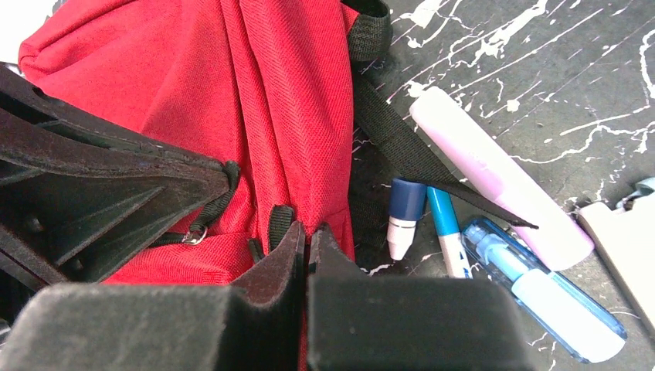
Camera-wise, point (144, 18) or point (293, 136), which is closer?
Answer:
point (293, 136)
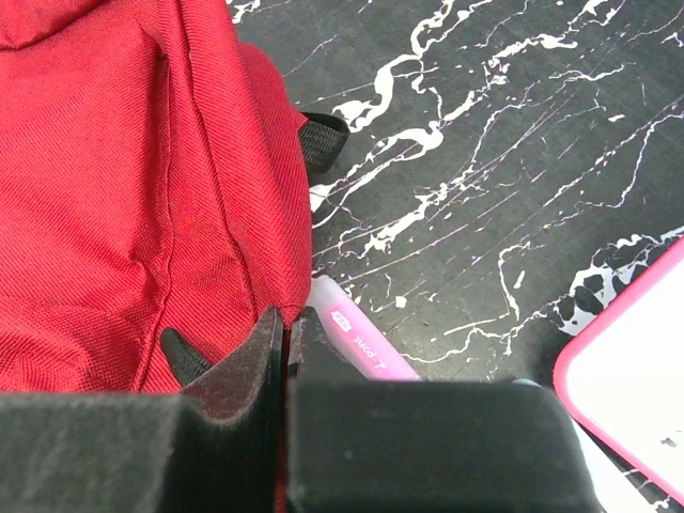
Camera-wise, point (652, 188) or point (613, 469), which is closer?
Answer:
point (613, 469)
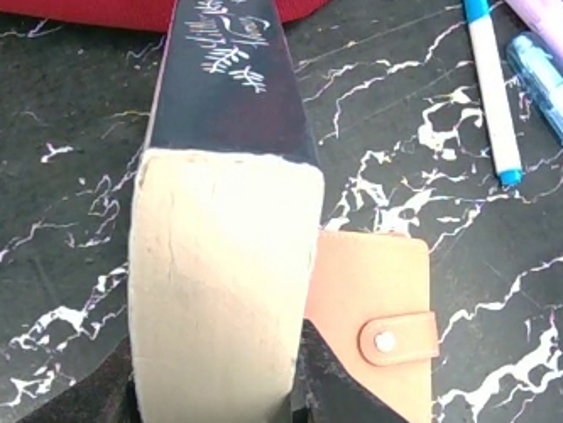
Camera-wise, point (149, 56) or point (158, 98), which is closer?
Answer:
point (158, 98)
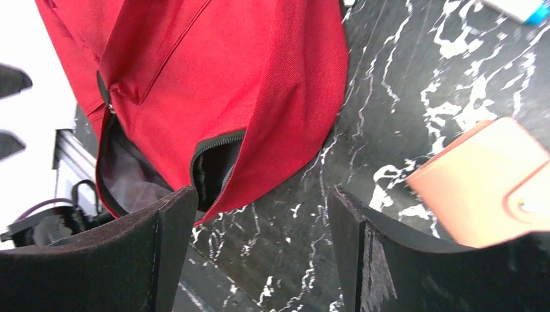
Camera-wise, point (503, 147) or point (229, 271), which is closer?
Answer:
point (503, 147)
